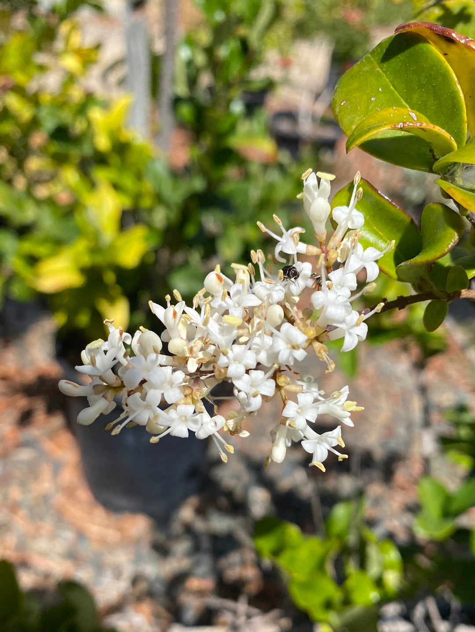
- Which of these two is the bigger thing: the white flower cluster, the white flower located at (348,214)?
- The white flower cluster is bigger.
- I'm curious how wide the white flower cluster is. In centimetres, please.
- Somewhere near 5.7 centimeters.
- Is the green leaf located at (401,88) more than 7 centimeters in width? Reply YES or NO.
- NO.
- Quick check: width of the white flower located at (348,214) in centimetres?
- My estimate is 0.9 centimeters.
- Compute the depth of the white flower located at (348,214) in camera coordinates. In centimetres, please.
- Somewhere near 18.9 centimeters.
